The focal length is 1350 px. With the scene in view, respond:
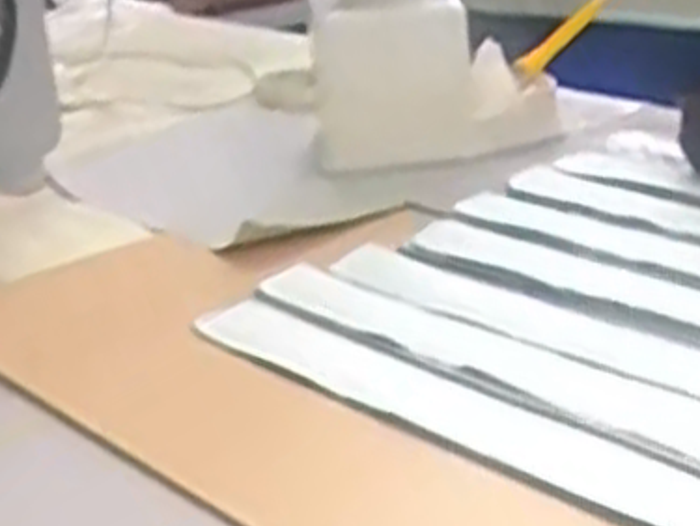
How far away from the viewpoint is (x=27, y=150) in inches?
49.07

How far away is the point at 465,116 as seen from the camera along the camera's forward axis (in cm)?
129.3

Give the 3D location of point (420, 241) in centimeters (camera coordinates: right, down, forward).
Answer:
(5.7, -1.7, 107.8)

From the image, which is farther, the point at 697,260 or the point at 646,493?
the point at 697,260

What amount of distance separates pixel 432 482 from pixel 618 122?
2.168 ft

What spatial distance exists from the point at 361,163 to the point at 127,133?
0.287 m

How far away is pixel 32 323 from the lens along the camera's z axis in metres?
1.099

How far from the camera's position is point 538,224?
109.2cm

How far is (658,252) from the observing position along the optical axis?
1015mm

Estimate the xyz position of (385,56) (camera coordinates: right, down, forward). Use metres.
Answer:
(0.033, -0.193, 1.260)

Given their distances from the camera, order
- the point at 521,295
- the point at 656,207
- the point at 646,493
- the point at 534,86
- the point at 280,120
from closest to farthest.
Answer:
the point at 646,493 → the point at 521,295 → the point at 656,207 → the point at 534,86 → the point at 280,120

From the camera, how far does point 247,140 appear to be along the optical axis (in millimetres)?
1497

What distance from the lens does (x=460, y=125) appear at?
129.9 cm

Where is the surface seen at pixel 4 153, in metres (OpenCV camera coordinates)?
(-0.315, -0.100, 1.248)

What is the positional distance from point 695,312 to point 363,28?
0.459m

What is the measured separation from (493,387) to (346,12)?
47.7cm

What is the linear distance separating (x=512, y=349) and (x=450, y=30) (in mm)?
428

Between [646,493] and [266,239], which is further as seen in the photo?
[266,239]

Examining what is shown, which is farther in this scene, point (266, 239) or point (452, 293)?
point (266, 239)

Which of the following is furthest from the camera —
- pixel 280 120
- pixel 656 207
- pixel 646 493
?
pixel 280 120

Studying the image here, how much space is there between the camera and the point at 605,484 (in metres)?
0.756

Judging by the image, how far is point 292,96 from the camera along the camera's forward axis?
58.38 inches

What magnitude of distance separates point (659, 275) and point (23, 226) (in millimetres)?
574
